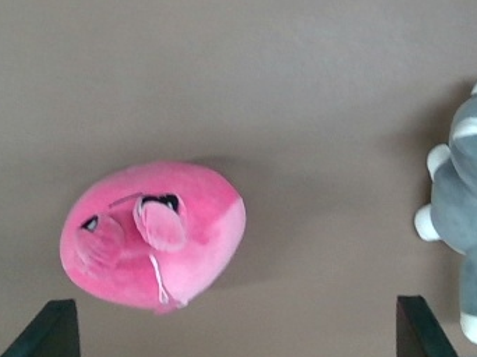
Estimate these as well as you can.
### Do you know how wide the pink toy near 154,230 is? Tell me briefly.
Looks like 16.6cm.

